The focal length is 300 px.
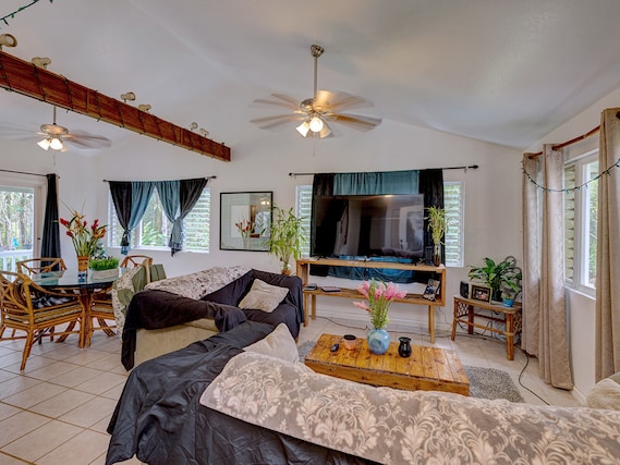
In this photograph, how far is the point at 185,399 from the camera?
1.00 meters

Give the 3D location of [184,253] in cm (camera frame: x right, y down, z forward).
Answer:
(-230, 38, 552)

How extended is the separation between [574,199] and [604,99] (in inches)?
35.5

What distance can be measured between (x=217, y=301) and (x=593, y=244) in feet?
11.2

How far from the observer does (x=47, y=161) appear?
5290 millimetres

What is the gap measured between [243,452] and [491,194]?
4.16m

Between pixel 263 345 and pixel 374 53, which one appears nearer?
pixel 263 345

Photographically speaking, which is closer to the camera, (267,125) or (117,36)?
(267,125)

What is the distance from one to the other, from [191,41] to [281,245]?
260 centimetres

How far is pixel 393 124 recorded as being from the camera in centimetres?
426

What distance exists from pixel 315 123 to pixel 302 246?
260cm

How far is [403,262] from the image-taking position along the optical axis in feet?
13.4

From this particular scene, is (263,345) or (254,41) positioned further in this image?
(254,41)

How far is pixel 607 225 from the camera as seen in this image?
6.07ft

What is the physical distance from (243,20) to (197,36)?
0.83 meters

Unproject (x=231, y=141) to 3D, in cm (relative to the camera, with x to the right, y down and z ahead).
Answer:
(-133, -155, 509)

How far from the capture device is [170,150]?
18.2 ft

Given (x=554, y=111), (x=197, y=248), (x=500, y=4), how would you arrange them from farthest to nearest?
1. (x=197, y=248)
2. (x=554, y=111)
3. (x=500, y=4)

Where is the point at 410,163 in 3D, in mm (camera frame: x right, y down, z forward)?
(1426, -971, 4217)

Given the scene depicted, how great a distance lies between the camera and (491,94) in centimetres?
233

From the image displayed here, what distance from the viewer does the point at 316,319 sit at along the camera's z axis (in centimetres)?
446

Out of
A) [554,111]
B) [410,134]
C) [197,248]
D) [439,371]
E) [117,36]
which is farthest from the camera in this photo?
[197,248]

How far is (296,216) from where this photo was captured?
4803 mm
